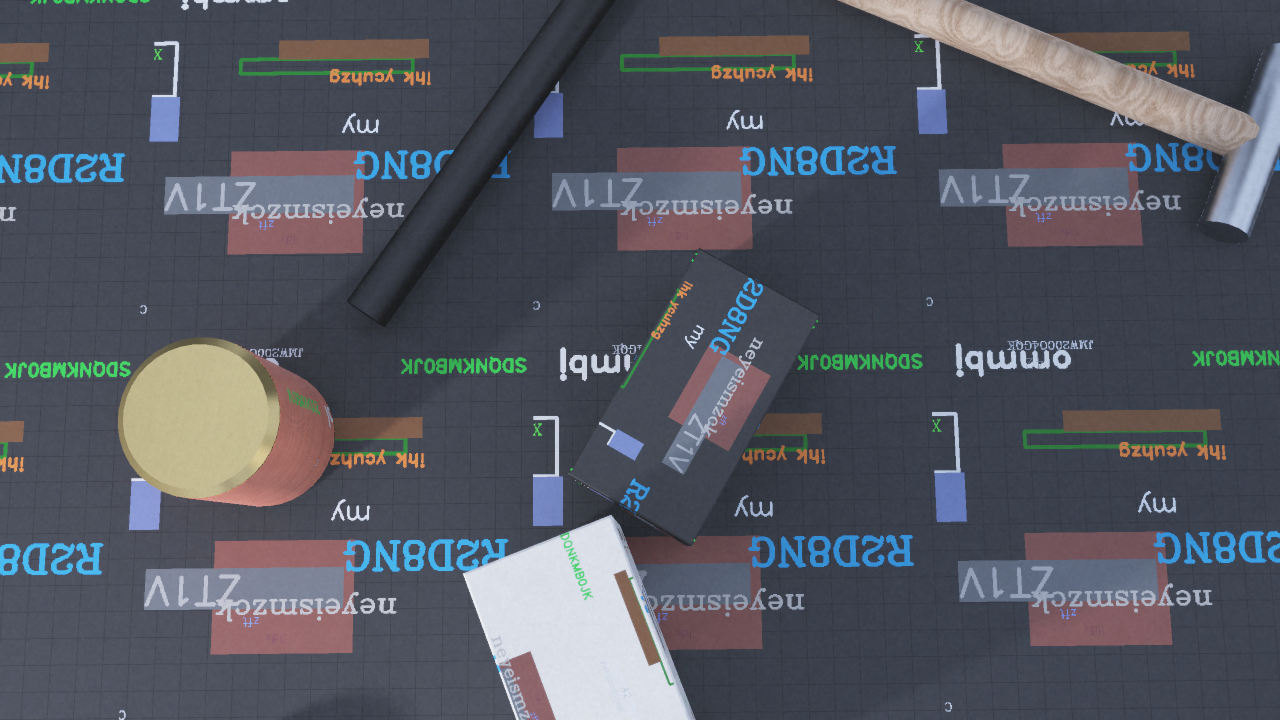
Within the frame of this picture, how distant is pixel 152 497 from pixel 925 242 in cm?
44.4

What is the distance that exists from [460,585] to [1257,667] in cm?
42.3

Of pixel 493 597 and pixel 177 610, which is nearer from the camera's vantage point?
pixel 493 597

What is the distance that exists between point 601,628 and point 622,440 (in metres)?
0.153

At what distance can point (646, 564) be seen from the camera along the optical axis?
2.160 feet

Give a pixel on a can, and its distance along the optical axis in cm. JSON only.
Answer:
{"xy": [224, 425], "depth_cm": 56.0}

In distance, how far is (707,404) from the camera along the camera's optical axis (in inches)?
23.48

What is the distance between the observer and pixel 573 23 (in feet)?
2.227

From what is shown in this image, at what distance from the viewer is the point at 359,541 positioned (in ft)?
2.167

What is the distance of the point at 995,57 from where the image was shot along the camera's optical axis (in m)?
0.685

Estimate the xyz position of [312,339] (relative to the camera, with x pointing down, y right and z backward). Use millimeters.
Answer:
(-11, -180, -677)

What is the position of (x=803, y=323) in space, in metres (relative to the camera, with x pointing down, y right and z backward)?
(-0.018, 0.080, -0.602)

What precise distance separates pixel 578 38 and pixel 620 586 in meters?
0.347

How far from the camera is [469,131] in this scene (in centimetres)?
67.4

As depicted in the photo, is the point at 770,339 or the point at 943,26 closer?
the point at 770,339

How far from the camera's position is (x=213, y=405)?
0.561m

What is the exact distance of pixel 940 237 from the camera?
2.249ft

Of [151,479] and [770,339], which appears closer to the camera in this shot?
[151,479]
